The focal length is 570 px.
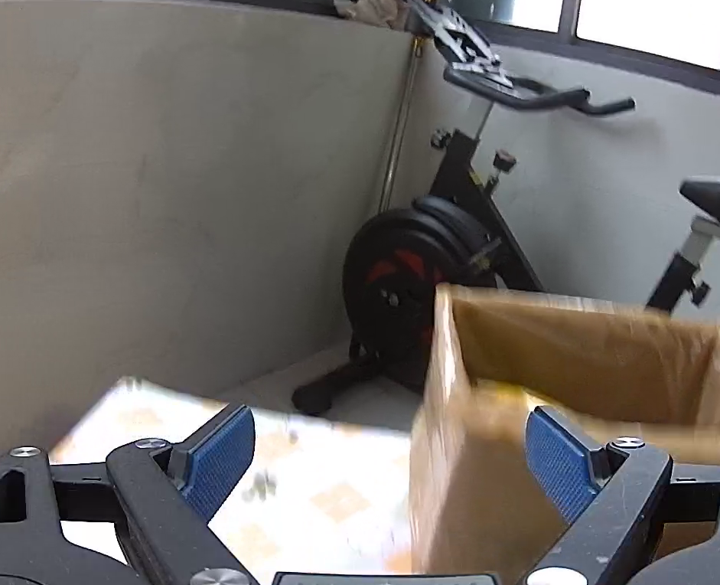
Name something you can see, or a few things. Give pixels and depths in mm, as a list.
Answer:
- yellow-and-white checked cloth (323, 498): 511 mm
- open cardboard box (476, 498): 317 mm

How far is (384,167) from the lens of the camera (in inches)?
67.30

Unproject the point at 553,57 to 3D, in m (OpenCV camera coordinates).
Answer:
(0.511, -0.625, 1.383)

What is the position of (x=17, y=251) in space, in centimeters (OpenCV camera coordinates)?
(-64.1, -7.2, 93.8)

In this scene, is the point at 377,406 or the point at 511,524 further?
the point at 377,406

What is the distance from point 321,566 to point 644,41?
4.922ft

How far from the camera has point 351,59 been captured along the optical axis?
4.754 ft

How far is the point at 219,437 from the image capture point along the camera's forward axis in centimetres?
11.4

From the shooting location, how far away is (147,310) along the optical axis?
4.008 feet

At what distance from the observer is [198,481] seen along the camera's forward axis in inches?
3.99

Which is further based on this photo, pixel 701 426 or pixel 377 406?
pixel 377 406

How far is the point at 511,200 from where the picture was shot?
5.111ft

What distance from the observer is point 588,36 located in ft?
4.693

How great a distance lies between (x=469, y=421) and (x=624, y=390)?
0.259 metres

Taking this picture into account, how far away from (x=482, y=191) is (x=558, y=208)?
1.008 feet

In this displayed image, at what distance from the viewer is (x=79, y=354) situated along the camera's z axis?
111.5 cm

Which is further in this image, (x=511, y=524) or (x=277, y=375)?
(x=277, y=375)

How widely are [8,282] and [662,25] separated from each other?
5.455 feet
